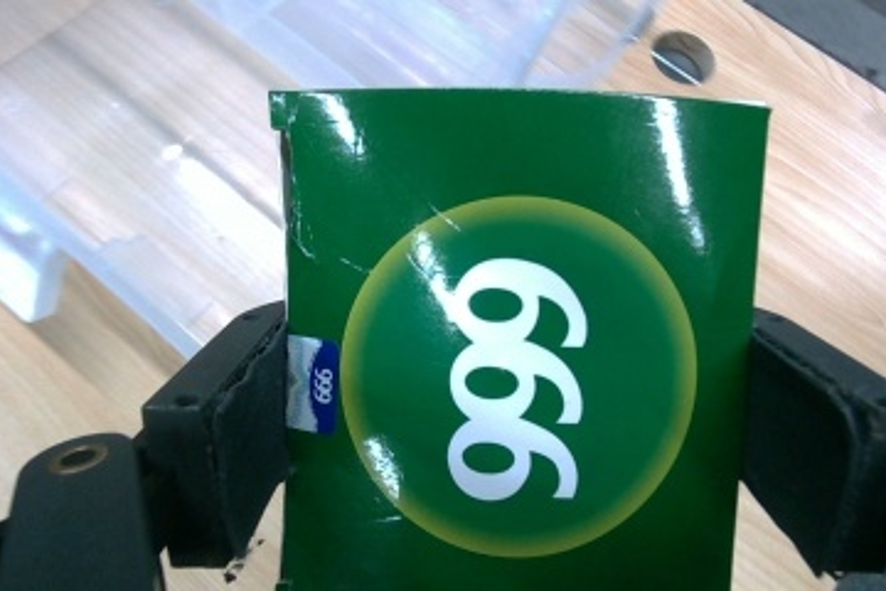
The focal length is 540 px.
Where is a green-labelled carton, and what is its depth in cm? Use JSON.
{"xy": [525, 222], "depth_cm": 7.9}
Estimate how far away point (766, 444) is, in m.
0.080
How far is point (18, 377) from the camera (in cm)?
28.3
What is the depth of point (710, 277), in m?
0.079
